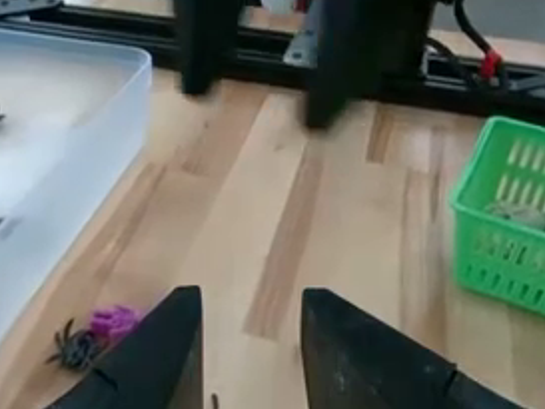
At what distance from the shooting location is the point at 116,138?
0.399m

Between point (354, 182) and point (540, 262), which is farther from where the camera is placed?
point (354, 182)

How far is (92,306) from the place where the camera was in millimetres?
328

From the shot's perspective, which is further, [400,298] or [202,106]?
[202,106]

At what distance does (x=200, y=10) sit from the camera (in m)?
0.193

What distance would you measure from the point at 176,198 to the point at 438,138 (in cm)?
21.0

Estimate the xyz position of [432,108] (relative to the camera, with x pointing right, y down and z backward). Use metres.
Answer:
(0.125, -0.076, -0.534)

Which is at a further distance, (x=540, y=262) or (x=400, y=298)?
(x=400, y=298)

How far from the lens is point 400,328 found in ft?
1.113

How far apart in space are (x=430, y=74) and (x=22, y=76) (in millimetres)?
326

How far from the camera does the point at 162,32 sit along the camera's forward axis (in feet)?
1.948

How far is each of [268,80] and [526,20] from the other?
0.494 meters

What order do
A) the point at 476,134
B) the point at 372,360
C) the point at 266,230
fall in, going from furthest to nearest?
the point at 476,134 > the point at 266,230 > the point at 372,360

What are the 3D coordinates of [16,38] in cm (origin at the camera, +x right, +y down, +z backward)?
(-18.9, -12.2, -45.8)

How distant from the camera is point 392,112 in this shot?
52.8 cm

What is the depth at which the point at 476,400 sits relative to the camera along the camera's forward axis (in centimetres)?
7.0

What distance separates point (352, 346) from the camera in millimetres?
84

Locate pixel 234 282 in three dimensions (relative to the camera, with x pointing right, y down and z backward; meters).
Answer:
(-0.022, 0.043, -0.354)

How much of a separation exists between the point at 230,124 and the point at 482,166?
0.186 metres

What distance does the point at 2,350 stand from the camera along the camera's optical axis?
11.76 inches

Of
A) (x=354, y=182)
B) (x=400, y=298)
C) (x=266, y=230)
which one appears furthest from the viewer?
(x=354, y=182)

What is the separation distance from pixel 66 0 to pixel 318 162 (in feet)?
1.247

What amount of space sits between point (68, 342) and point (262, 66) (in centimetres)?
31.7
